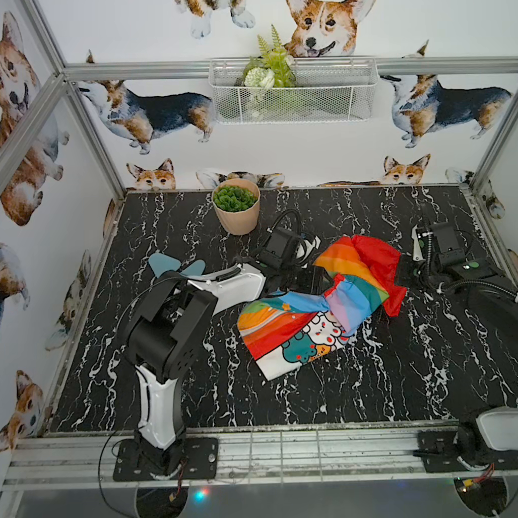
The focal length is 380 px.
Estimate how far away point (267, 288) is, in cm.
72.4
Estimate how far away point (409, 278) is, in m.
0.784
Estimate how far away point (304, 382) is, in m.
0.850
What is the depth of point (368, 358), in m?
0.885
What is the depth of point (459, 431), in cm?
68.9
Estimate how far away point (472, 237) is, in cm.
111.7
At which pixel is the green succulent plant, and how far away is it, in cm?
(230, 199), 104.0 cm
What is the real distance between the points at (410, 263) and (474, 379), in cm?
32.3
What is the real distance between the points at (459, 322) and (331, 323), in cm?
32.5
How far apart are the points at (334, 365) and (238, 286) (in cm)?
38.0
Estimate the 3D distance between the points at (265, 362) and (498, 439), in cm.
45.9
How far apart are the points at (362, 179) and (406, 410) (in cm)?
72.2
